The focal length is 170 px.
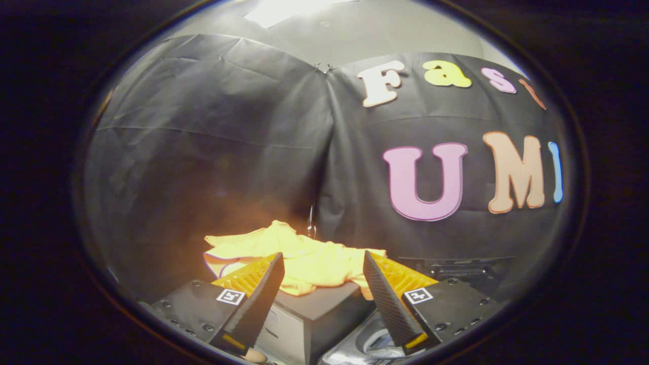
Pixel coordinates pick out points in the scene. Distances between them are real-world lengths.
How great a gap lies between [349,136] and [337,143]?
0.062 meters

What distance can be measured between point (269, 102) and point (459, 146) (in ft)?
2.255

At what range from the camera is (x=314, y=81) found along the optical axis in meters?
0.684

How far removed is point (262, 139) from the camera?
52.7 centimetres

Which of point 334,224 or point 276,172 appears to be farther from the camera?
point 334,224

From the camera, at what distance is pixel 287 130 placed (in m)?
0.584

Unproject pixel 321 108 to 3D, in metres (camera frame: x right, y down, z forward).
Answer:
(-0.030, -0.422, 0.673)

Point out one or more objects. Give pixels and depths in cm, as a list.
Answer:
- dark box [324,304]: 16.6 cm

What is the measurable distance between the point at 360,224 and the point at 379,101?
1.977 ft

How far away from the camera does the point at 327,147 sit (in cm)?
67.2

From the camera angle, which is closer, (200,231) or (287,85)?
(200,231)

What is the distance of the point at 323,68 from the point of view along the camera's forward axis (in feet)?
2.526

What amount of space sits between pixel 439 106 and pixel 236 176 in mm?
771

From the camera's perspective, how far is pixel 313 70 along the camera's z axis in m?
0.692

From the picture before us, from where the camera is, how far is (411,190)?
50.9cm

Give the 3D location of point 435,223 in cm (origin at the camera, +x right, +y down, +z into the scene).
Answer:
(34.8, 13.0, 45.1)

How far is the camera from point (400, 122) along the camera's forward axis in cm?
53.7

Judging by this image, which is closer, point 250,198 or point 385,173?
point 250,198
